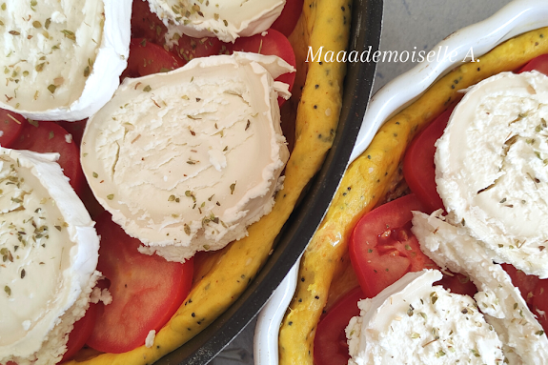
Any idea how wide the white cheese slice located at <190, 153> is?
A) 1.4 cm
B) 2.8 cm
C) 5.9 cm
C
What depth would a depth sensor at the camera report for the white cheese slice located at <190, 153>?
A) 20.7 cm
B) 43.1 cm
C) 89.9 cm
A
